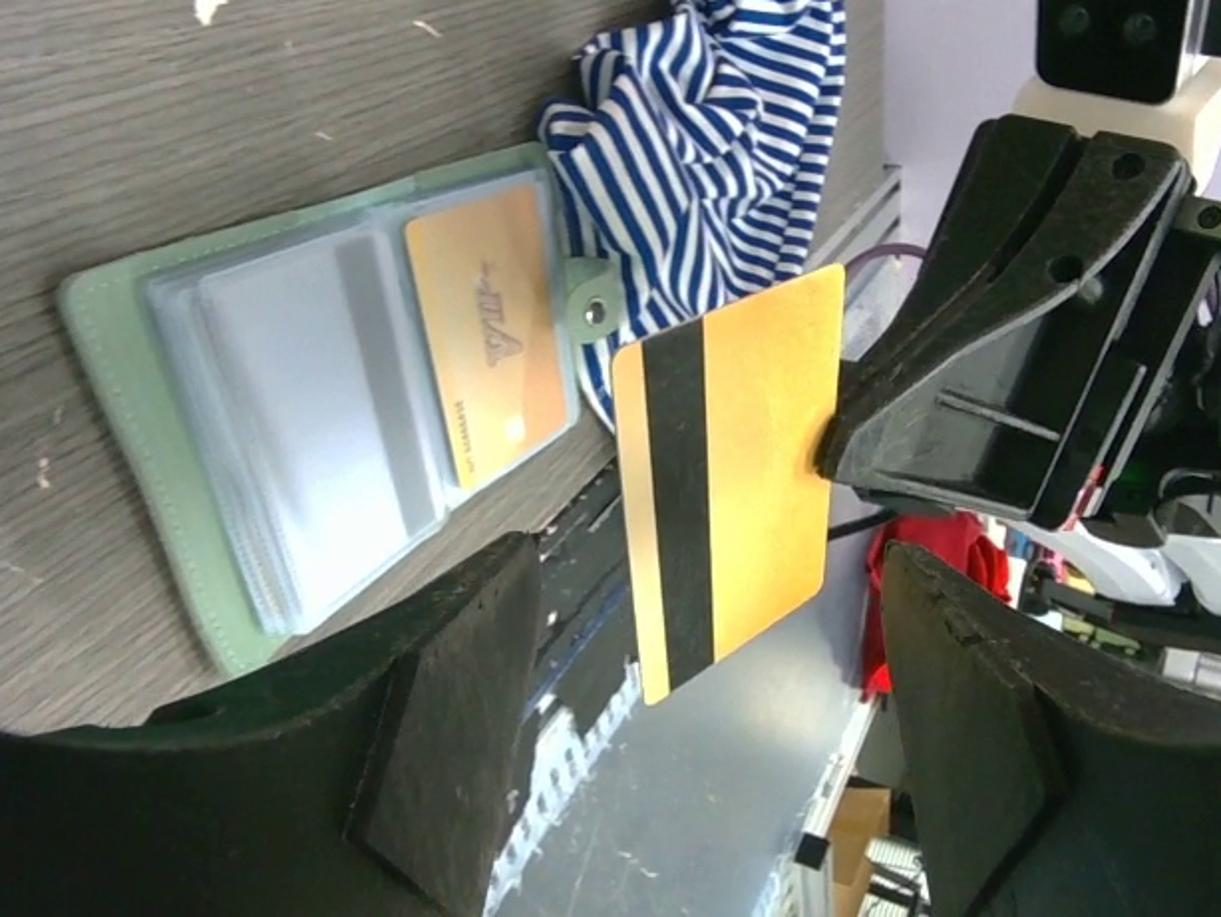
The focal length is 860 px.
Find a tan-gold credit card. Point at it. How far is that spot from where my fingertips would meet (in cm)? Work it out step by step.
Where the fingertips would meet: at (707, 548), depth ≈ 14.9 cm
Tan-gold credit card: at (472, 241), depth ≈ 25.2 cm
Ahead = object depth − fingertip depth = 25.2 − 14.9 = 10.3 cm
Right of the fingertips ≈ -7.1 cm
Down from the fingertips ≈ -7.8 cm
Distance = √(ahead² + right² + down²) = √(10.3² + (-7.1)² + (-7.8)²) = 14.7 cm
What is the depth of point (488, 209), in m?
0.257
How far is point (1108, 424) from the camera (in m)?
0.219
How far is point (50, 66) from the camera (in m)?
0.159
